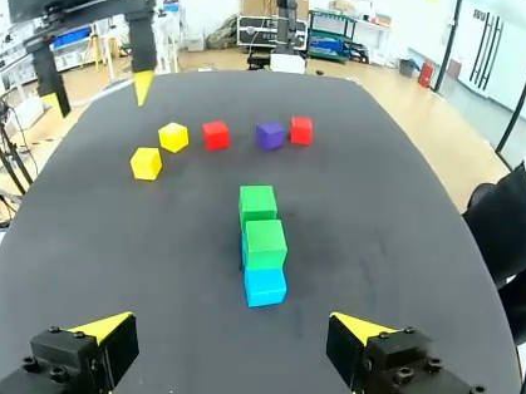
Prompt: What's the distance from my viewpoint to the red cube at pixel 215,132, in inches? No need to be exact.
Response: 14 inches from the camera.

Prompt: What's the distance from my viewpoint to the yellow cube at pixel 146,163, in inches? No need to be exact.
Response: 12 inches from the camera.

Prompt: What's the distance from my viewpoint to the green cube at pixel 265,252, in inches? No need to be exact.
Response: 8 inches from the camera.

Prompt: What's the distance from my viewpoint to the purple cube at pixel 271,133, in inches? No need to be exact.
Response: 14 inches from the camera.

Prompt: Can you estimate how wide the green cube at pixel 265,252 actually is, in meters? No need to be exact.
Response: I'd say 0.03 meters.

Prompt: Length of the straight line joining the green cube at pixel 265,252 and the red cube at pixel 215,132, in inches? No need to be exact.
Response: Estimated: 9 inches.

